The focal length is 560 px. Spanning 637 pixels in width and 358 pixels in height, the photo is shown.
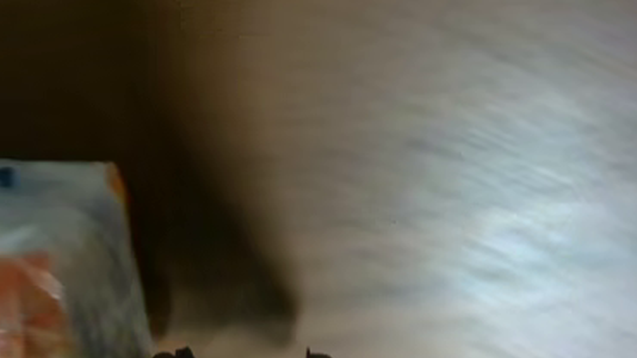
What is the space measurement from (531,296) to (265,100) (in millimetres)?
59

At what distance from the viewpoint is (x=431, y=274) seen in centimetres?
9.9

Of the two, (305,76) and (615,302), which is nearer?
(305,76)

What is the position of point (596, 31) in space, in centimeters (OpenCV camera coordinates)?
(3.7, -2.0, 8.1)

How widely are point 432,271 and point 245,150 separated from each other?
0.039 metres

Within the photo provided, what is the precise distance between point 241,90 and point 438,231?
40mm

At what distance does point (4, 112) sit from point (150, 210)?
0.088 feet

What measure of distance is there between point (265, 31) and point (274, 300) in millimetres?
48

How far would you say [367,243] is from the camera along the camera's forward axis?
0.095 meters

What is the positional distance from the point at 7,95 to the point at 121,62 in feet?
0.060

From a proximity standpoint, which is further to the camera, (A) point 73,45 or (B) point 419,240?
(B) point 419,240

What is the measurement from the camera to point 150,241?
0.299ft

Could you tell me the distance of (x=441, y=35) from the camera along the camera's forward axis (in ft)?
0.258

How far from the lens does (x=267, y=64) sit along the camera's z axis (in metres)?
0.078

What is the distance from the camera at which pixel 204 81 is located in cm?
7.8

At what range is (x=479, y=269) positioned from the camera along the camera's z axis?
0.100 metres

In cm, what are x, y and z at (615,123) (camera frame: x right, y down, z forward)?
(4.3, -0.8, 8.8)

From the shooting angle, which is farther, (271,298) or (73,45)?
(271,298)

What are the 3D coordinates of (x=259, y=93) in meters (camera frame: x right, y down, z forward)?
(-0.009, -0.012, 0.080)

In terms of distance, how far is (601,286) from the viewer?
0.104 metres

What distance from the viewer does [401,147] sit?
0.087m
